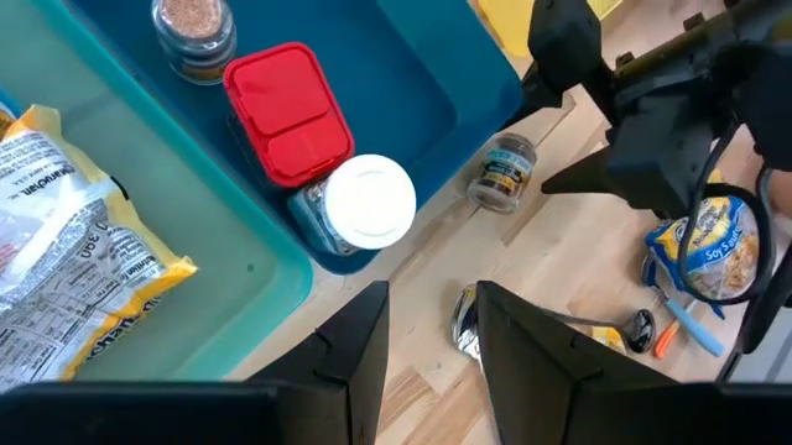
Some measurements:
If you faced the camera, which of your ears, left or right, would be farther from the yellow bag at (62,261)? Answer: Left
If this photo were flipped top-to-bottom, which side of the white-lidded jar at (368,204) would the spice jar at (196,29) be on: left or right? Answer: Left
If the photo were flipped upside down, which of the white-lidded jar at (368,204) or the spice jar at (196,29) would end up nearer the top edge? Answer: The white-lidded jar
